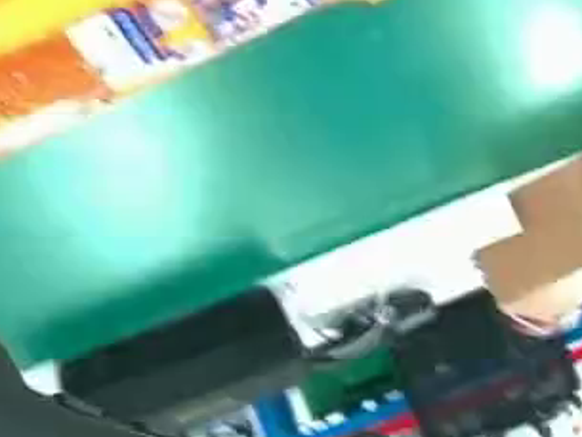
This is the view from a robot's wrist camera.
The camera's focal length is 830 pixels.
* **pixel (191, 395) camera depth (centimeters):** 92.3
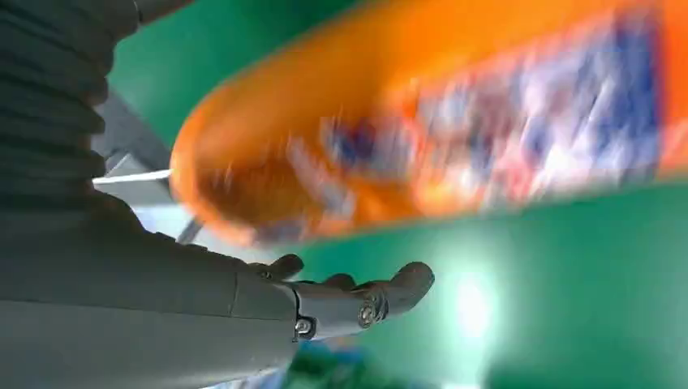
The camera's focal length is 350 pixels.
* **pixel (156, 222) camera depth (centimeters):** 124.4
